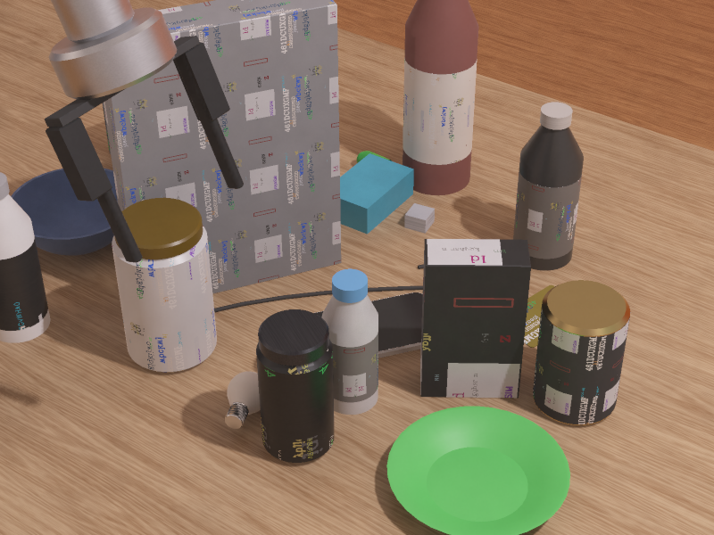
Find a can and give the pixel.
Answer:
[580,351]

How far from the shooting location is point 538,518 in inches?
39.97

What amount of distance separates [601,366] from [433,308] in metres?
0.148

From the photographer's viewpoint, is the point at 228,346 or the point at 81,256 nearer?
the point at 228,346

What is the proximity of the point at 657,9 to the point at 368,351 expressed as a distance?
2636 millimetres

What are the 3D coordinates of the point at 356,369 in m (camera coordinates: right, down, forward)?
(0.000, 0.088, 1.105)

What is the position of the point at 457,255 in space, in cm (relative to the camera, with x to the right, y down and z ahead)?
(8.4, -1.0, 107.4)

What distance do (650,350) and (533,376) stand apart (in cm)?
11.9

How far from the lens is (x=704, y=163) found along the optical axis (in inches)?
57.49

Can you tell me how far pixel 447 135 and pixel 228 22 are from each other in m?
0.336

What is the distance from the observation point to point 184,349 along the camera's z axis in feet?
3.814

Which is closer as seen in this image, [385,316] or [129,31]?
[129,31]

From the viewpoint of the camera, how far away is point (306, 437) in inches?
41.96

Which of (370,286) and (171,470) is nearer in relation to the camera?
(171,470)

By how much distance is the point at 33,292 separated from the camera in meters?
1.196

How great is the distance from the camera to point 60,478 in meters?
1.077

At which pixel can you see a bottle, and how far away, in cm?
(549, 189), 124.3 cm

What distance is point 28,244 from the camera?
1169mm

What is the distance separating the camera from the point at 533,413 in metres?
1.137
